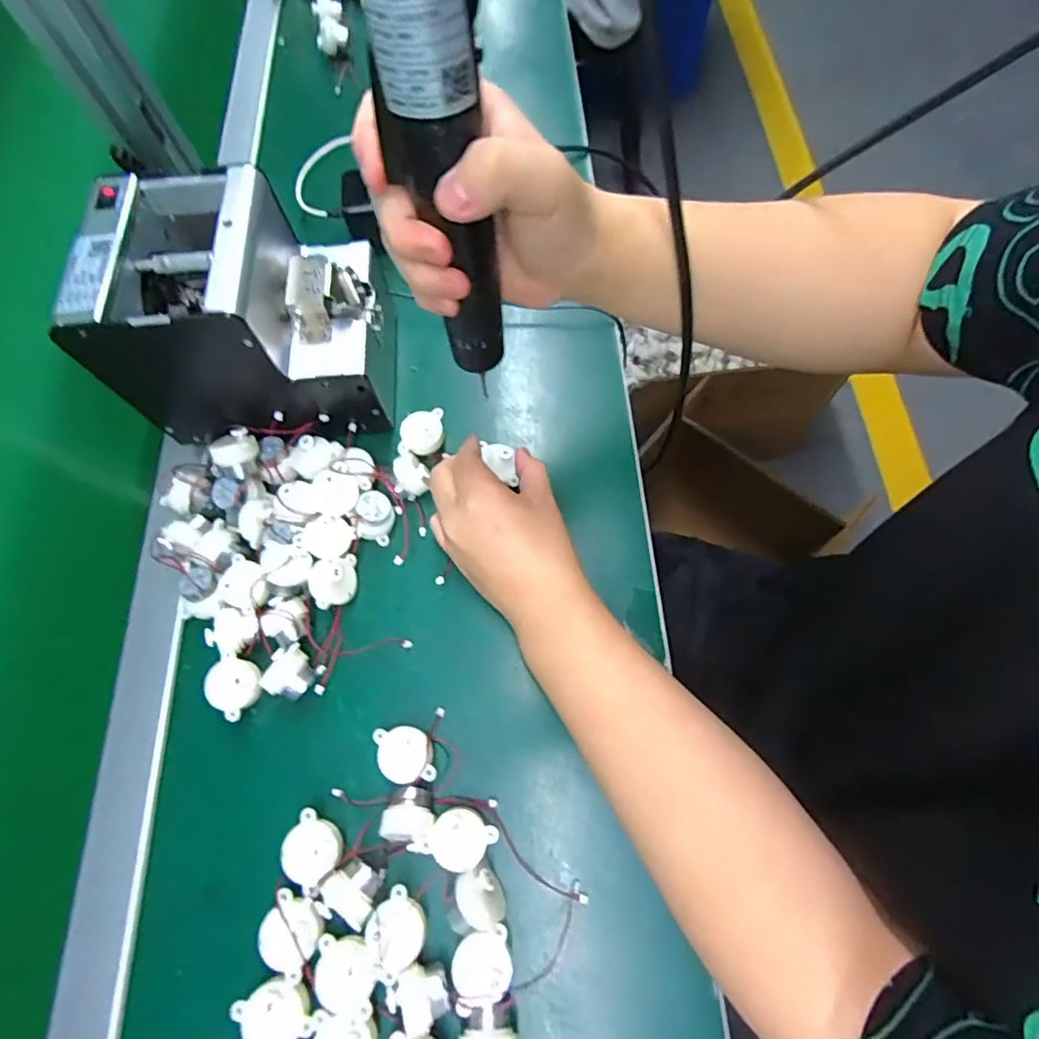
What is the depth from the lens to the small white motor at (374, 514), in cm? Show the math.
Edge pixels: (379, 490), (379, 545)
Real size parallel to the image plane: about 4.1 cm
Size in the image = 545 - 490 = 55 px
Focal length: about 560 px
Distance from the camera = focal length * real size / size in the image = 560 * 4.1 / 55 = 41.7 cm
